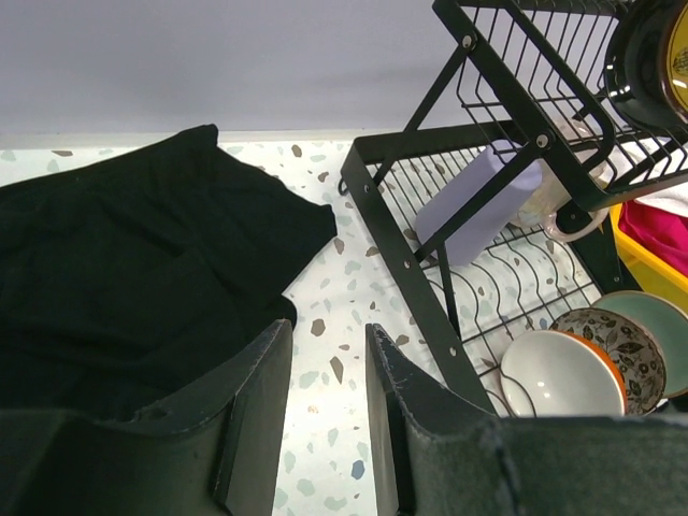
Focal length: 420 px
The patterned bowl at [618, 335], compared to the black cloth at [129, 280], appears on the right side in the image.
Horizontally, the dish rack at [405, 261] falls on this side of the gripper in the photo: right
